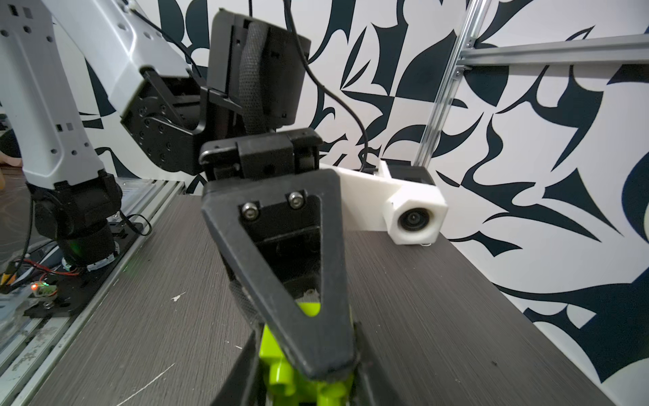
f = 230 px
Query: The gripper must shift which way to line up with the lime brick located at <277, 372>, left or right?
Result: left
